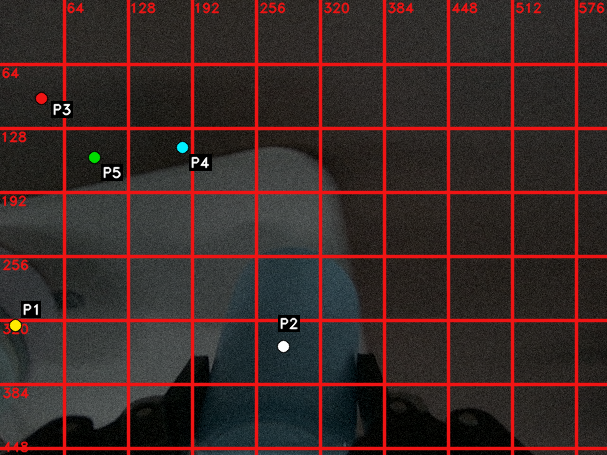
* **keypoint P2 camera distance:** 13.5 cm
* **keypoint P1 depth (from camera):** 20.8 cm
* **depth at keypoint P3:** 20.5 cm
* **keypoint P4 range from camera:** 21.8 cm
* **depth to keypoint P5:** 22.0 cm
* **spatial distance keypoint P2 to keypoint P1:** 17.4 cm
